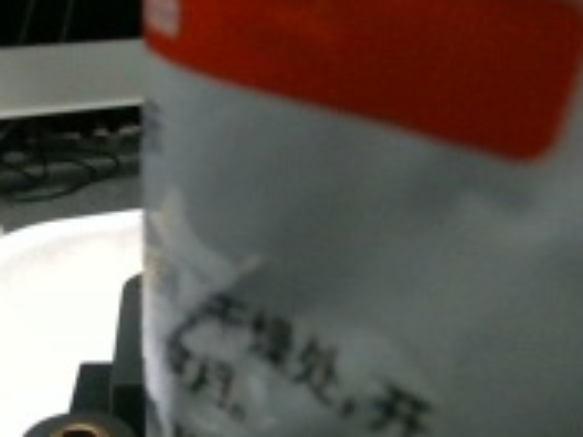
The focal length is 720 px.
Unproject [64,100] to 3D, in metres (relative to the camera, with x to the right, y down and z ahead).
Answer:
(-0.505, -0.263, 1.571)

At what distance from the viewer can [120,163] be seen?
1.92 metres

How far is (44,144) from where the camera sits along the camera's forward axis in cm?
194.3

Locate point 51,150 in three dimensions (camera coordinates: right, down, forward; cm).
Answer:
(-66.0, -18.9, 192.8)

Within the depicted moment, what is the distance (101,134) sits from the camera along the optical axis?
204.8cm

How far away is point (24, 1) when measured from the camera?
4.947ft

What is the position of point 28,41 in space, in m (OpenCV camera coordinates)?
(-0.580, -0.392, 1.553)

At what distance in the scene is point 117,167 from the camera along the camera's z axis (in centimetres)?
190.1

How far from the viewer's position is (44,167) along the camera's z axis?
1.84 metres

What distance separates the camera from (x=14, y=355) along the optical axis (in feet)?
0.80

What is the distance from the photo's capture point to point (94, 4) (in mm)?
1643

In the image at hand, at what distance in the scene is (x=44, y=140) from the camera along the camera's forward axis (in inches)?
76.59
